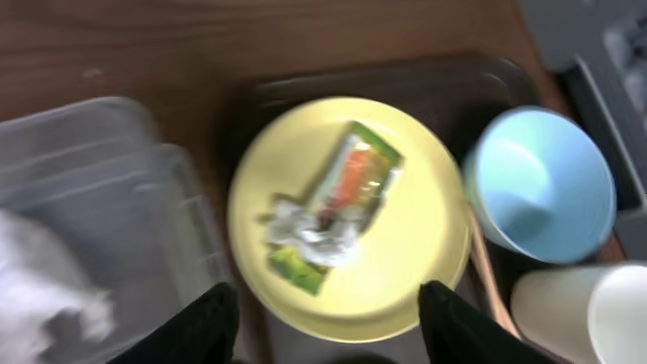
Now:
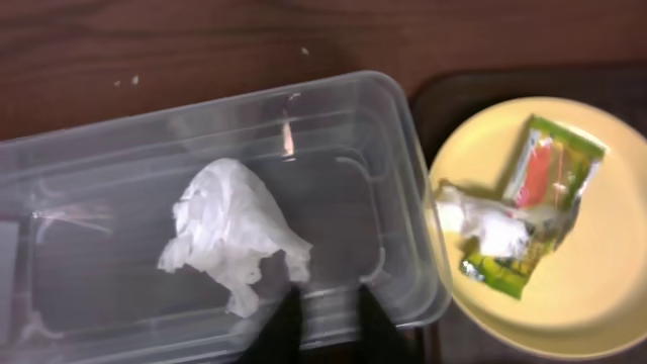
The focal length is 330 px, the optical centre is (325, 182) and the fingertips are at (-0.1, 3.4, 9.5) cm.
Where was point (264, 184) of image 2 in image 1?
[48, 230]
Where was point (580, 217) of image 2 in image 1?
[383, 214]
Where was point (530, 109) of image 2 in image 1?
[337, 111]
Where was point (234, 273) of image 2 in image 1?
[10, 347]
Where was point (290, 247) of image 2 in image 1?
[77, 300]
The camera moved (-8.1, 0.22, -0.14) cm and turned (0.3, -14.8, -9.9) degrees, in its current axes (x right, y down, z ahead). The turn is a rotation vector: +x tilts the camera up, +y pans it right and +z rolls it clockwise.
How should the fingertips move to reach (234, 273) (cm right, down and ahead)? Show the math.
Match in image 1: (10, 347)
Lens distortion: small
Without the rotation = (10, 347) rotated by (-0.3, 14.8, 9.9) degrees = (124, 279)
Shift in x = 124 - 234 = -110 px
Pixels from centre = 124 - 325 = -201 px
Depth = (focal length * move right - pixels from centre * move ahead) / shift = (330 * (-8.1) - (-201) * (-0.14)) / (-110) = (-2673 - 28.14) / (-110) = -2701.14 / (-110) = 24.6 cm
Right of the camera ≈ -6.9 cm
Down from the camera ≈ 6.8 cm
From the fingertips = (right, down, depth) - fingertips = (-6.9, 6.8, 24.6) - (-0.1, 3.4, 9.5) = (-6.8, 3.4, 15.1) cm
Between the fingers? no
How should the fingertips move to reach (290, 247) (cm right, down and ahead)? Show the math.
Match in image 1: (77, 300)
Lens distortion: small
Without the rotation = (77, 300) rotated by (-0.3, 14.8, 9.9) degrees = (177, 254)
Shift in x = 177 - 290 = -113 px
Pixels from centre = 177 - 325 = -148 px
Depth = (focal length * move right - pixels from centre * move ahead) / shift = (330 * (-8.1) - (-148) * (-0.14)) / (-113) = (-2673 - 20.72) / (-113) = -2693.72 / (-113) = 23.8 cm
Right of the camera = (x - centre x) * depth / focal length = (290 - 325) * 23.8 / 330 = -2.5 cm
Down from the camera = (y - centre y) * depth / focal length = (247 - 182) * 23.8 / 330 = 4.7 cm
From the fingertips = (right, down, depth) - fingertips = (-2.5, 4.7, 23.8) - (-0.1, 3.4, 9.5) = (-2.4, 1.3, 14.3) cm
Between the fingers? no
